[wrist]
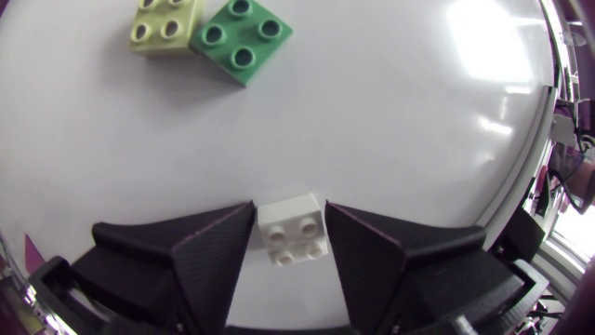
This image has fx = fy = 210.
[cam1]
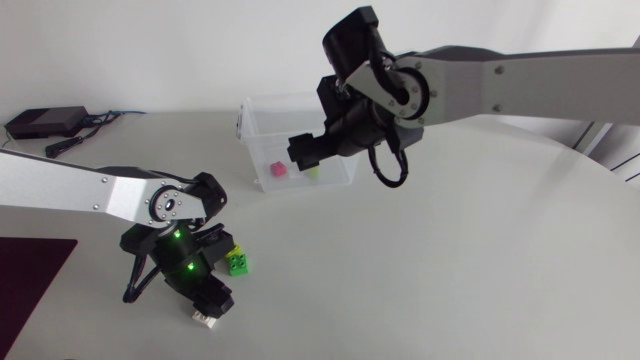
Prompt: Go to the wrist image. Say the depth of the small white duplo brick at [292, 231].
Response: 101 mm

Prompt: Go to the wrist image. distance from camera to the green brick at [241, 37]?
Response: 75 mm

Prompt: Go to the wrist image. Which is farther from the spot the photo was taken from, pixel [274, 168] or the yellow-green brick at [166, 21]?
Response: pixel [274, 168]

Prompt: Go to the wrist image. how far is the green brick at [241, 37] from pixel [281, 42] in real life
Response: 17 mm

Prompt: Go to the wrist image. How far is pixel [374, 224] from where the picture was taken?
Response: 65 mm

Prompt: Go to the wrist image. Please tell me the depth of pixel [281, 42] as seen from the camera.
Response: 79 mm

